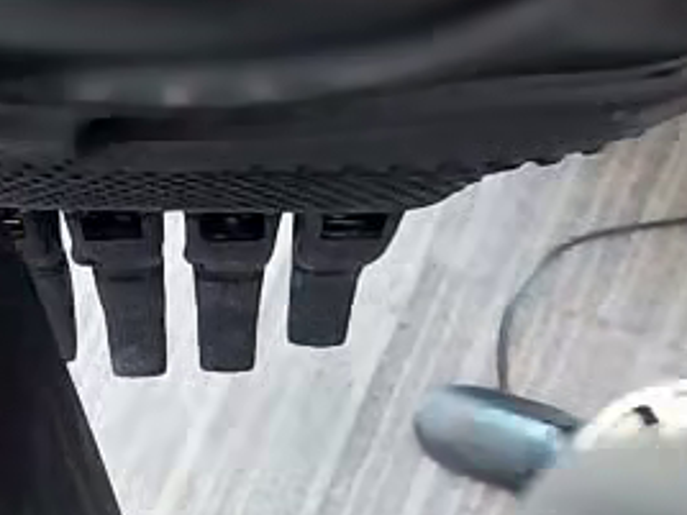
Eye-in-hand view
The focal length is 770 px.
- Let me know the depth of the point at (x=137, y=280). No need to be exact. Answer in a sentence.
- From the look of it, the point at (x=137, y=280) is 14 cm from the camera.
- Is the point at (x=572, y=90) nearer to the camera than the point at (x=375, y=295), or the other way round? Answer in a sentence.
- Between the point at (x=375, y=295) and the point at (x=572, y=90), the one that comes first in depth is the point at (x=572, y=90).
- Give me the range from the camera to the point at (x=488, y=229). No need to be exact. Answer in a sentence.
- The point at (x=488, y=229) appears at a camera distance of 64 cm.
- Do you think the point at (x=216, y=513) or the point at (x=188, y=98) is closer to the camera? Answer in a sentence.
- Of the point at (x=188, y=98) and the point at (x=216, y=513), the one nearer the lens is the point at (x=188, y=98).
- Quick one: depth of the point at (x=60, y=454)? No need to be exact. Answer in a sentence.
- From the viewpoint of this photo, the point at (x=60, y=454) is 7 cm away.
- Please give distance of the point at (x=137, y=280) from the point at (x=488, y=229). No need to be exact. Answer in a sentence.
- The direct distance between the point at (x=137, y=280) and the point at (x=488, y=229) works out to 52 cm.
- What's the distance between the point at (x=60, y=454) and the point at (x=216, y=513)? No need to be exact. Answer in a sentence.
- The real-world distance between the point at (x=60, y=454) and the point at (x=216, y=513) is approximately 58 cm.
